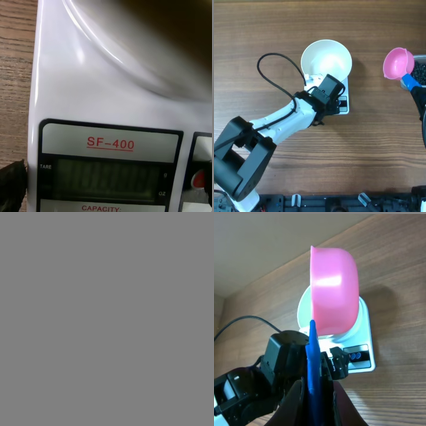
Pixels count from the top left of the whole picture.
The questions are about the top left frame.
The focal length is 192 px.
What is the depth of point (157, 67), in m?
0.09
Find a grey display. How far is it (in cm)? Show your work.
Position in the image: (102, 177)
Edge pixels: (55, 178), (157, 182)
Size in pixels = √((157 − 55)² + (182 − 178)²) = 102 px
True size ≈ 5.0 cm
Distance from the camera = focal length × true size ÷ size in pixels = 192 × 5.0 ÷ 102 = 9.4 cm
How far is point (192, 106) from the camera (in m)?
0.09
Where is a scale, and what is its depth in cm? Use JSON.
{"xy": [107, 88], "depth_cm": 8.7}
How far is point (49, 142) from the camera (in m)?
0.09
